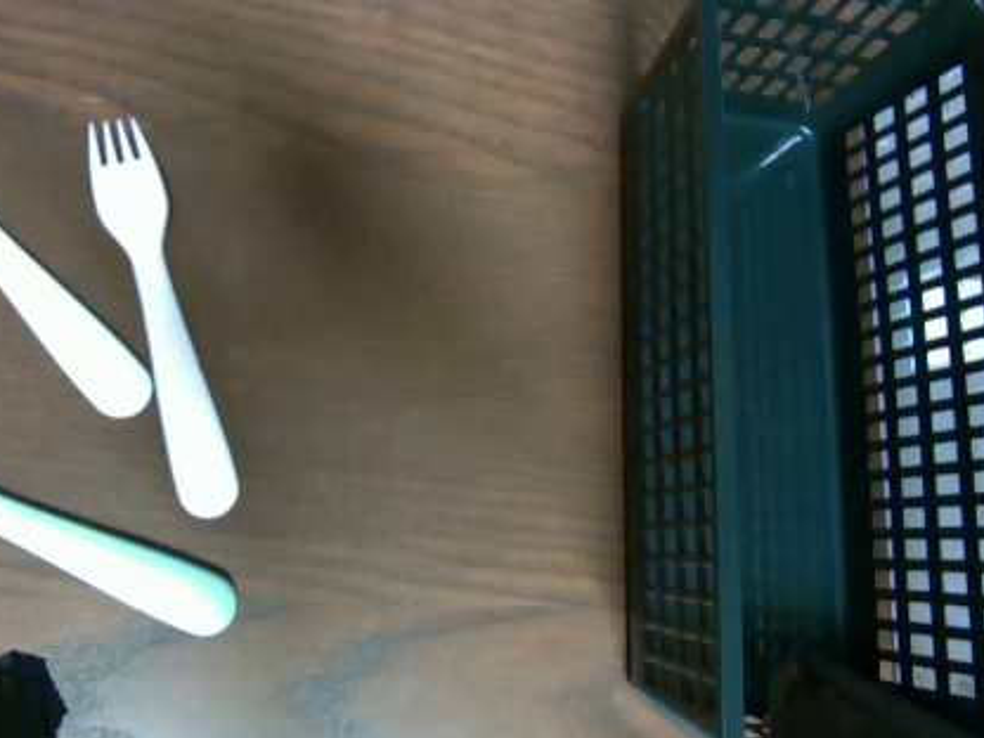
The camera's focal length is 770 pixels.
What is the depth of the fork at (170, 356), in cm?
29.7
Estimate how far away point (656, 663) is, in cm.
27.9
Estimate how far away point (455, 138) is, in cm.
32.6
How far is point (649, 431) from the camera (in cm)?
29.6
